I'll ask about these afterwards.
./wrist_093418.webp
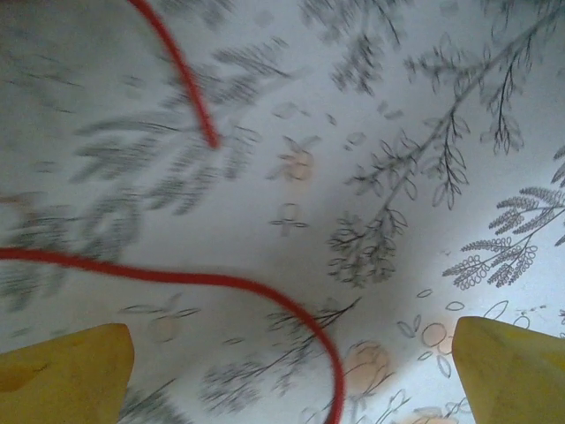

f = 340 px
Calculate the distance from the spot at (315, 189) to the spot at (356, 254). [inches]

1.0 inches

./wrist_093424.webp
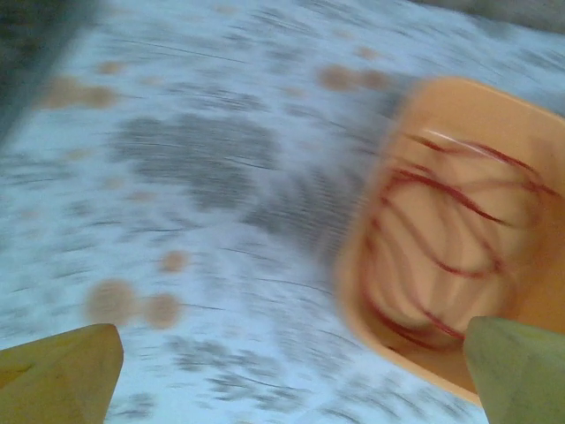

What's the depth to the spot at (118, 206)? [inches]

11.6 inches

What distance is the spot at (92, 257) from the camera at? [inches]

10.8 inches

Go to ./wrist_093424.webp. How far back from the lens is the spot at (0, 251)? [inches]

10.7 inches

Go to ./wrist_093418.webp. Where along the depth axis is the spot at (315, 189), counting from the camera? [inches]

4.2 inches

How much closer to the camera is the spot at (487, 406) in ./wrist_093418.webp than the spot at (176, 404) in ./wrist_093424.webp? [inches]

6.3 inches

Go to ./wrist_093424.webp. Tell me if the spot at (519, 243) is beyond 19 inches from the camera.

No

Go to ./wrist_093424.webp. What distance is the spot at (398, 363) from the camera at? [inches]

8.1 inches

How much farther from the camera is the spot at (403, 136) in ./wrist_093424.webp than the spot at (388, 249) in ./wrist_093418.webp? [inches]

8.9 inches

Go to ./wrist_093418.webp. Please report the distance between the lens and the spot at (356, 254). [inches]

4.3 inches

